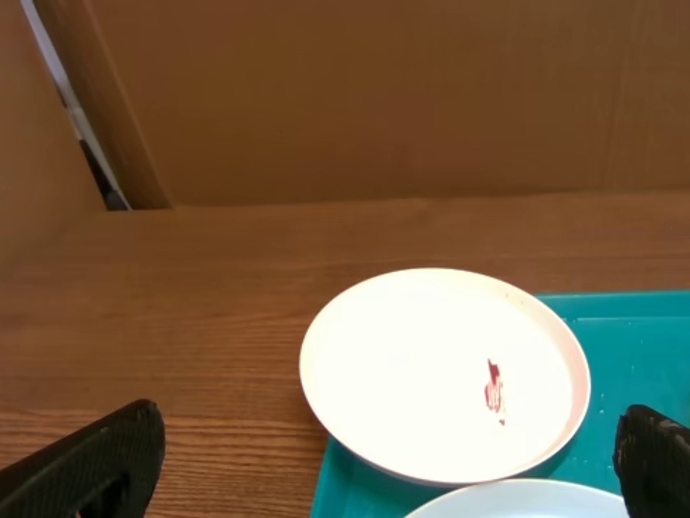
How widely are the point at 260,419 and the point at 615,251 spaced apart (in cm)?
35.9

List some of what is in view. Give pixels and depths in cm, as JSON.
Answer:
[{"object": "white plate", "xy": [442, 370], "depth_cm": 31.5}]

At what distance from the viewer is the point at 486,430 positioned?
0.893 feet

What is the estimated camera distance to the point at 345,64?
0.564 metres

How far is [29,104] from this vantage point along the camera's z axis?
64.2 centimetres

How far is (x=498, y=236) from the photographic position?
49.1 centimetres

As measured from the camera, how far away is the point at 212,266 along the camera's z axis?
526 mm

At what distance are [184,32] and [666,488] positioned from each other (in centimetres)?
67.4

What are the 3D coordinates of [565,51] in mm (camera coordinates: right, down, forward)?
(241, -227, 487)

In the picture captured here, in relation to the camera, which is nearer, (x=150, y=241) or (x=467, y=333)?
(x=467, y=333)

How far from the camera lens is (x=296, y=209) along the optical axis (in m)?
0.631

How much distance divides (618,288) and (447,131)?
0.935ft

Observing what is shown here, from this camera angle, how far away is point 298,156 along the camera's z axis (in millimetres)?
654

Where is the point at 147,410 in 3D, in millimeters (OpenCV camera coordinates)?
(-38, 29, 94)

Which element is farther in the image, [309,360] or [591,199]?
[591,199]

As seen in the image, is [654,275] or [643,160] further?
[643,160]

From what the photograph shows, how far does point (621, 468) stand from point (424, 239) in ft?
1.397

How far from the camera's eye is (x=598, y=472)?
243 mm
